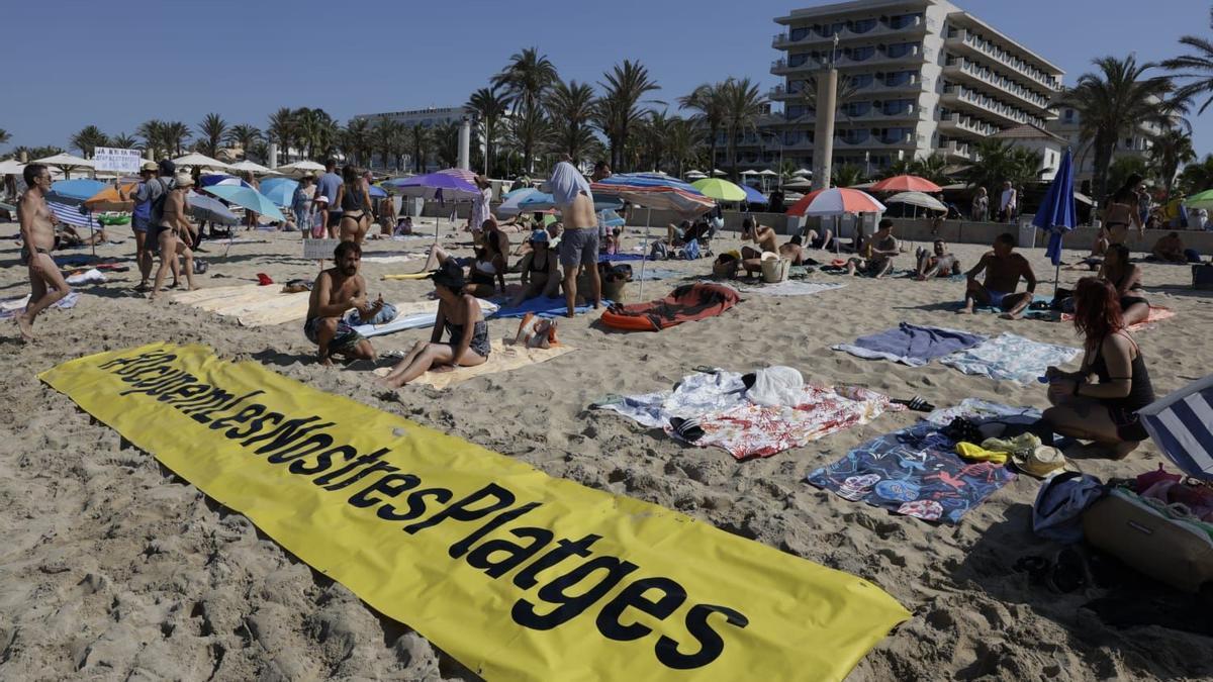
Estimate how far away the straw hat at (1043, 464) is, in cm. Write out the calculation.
Edges: (1020, 470), (1063, 453)
True span ≈ 23.3 cm
Apparent span = √((1063 − 1020)² + (470 − 453)²) = 46 px
Focal length ≈ 770 px
Depth = focal length × true span / apparent span = 770 × 23.3 / 46 = 390.0 cm
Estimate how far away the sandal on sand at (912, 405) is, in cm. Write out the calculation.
Edges: (889, 399), (934, 408)
True span ≈ 30.1 cm
Apparent span = √((934 − 889)² + (408 − 399)²) = 46 px
Depth = focal length × true span / apparent span = 770 × 30.1 / 46 = 503.8 cm
